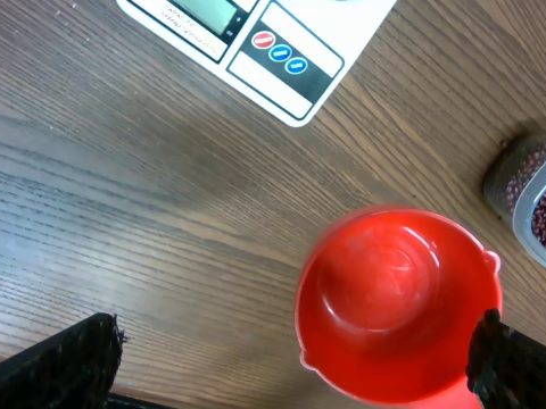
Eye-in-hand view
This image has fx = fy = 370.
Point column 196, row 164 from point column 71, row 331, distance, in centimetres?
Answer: Approximately 21.9cm
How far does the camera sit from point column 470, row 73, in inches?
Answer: Approximately 12.4in
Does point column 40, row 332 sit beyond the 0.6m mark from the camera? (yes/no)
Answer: No
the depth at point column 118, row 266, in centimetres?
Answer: Approximately 31.4cm
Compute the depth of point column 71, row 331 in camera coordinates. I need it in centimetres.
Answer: Approximately 8.3cm
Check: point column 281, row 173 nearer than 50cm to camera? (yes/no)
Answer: Yes
